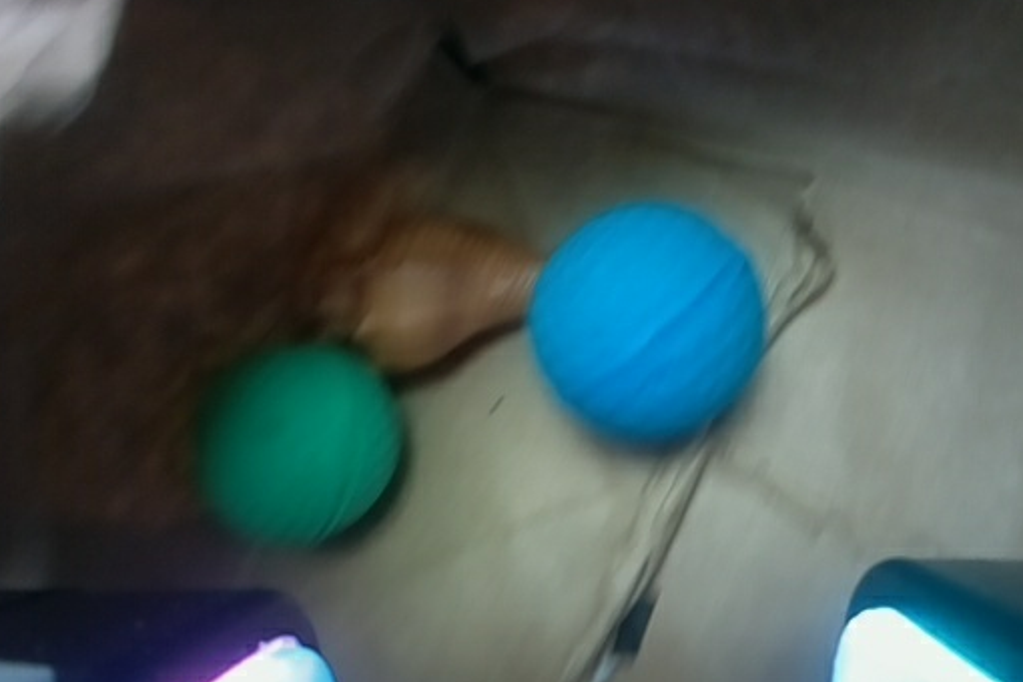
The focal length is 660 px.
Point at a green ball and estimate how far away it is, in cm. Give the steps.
Pixel: (301, 442)
Endpoints: (197, 444), (404, 444)
Size in the image = 404 - 197 = 207 px
True size: about 4.0 cm
Distance from the camera = focal length * true size / size in the image = 660 * 4.0 / 207 = 12.8 cm
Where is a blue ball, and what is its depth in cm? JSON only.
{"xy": [646, 323], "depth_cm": 10.3}
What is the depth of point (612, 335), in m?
0.104
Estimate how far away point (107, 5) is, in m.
0.064
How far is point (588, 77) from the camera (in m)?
0.151
